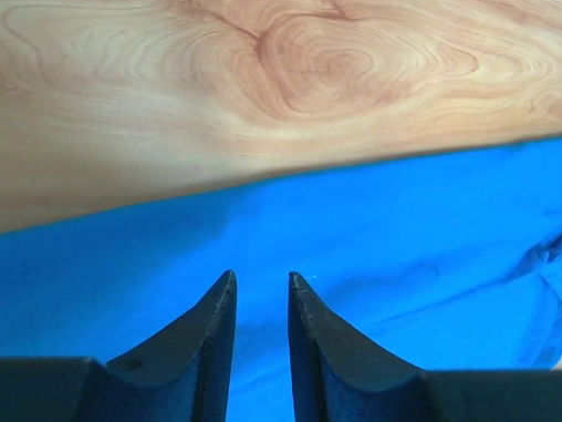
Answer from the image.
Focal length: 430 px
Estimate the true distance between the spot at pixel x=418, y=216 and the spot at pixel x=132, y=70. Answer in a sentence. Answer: As the crow flies, the spot at pixel x=418, y=216 to the spot at pixel x=132, y=70 is 18.2 centimeters.
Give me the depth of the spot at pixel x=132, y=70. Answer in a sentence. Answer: The spot at pixel x=132, y=70 lies at roughly 13.5 centimeters from the camera.
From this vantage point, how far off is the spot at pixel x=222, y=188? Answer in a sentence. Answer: The camera sees the spot at pixel x=222, y=188 at a depth of 17.0 centimeters.
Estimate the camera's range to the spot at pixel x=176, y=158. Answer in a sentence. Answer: The picture puts the spot at pixel x=176, y=158 at a depth of 15.3 centimeters.
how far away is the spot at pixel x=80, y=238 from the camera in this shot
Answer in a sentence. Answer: The spot at pixel x=80, y=238 has a depth from the camera of 13.7 centimeters.
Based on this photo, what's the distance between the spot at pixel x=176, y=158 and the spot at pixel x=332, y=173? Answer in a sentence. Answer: A string stretched from the spot at pixel x=176, y=158 to the spot at pixel x=332, y=173 would measure 7.8 centimeters.
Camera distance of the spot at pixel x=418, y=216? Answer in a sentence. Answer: Looking through the camera, the spot at pixel x=418, y=216 is about 25.5 centimeters away.
